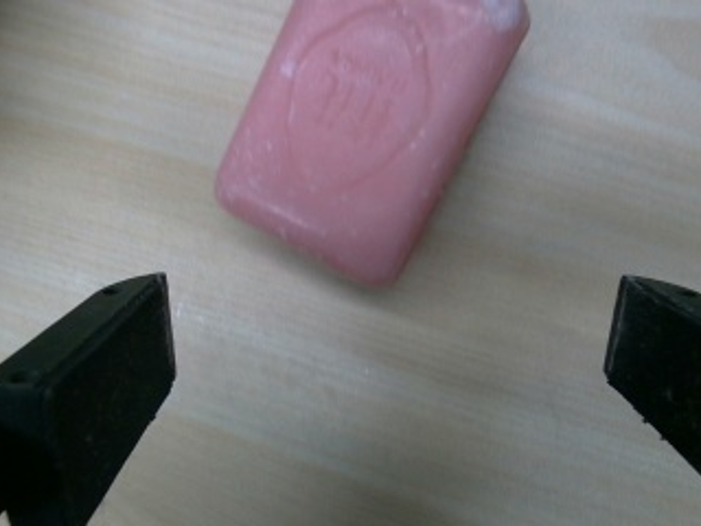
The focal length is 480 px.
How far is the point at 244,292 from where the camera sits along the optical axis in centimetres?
15.4

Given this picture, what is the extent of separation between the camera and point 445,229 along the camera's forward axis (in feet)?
0.463

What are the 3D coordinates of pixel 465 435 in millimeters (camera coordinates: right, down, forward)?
(35, 53, 147)

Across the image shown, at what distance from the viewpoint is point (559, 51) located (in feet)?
0.430

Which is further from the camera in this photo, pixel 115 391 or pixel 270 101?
pixel 270 101

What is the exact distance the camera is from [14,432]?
0.192ft

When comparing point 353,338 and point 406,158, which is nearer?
point 406,158

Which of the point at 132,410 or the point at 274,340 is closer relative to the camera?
the point at 132,410

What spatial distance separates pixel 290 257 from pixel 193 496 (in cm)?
9.2

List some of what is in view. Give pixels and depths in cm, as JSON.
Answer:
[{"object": "pink soap bar", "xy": [373, 132], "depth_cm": 11.2}]

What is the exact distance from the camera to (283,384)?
155 millimetres

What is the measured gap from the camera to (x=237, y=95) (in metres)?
0.147

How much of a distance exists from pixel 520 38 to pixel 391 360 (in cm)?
9.5

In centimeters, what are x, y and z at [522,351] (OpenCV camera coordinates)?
(5.1, 2.6, 14.1)

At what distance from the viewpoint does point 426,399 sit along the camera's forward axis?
0.148 metres

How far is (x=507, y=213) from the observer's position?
13.8 cm

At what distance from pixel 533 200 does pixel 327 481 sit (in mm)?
110

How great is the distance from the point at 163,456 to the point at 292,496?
48 millimetres
